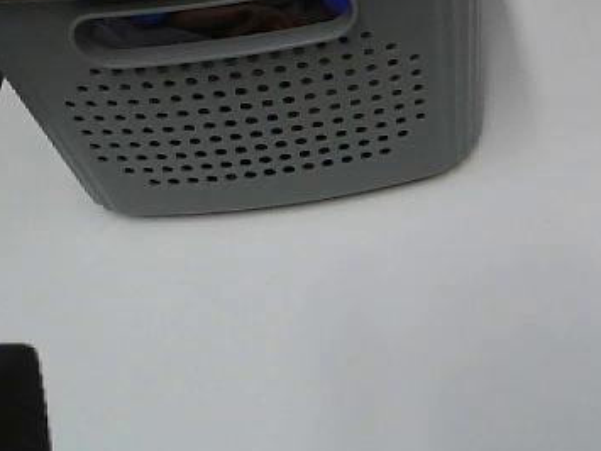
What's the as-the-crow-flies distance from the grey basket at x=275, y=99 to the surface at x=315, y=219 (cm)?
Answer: 9.0 centimeters
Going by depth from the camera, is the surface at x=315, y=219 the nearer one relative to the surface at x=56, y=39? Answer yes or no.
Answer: no
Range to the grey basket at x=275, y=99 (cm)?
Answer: 39.3 centimeters
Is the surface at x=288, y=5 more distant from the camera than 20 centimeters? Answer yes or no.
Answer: yes
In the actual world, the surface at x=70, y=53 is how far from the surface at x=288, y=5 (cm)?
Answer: 9.7 centimeters
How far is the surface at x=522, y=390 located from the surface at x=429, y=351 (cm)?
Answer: 4.7 centimeters
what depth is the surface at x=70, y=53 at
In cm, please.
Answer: 37.3 centimeters
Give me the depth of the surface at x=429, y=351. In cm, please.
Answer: 40.0 centimeters
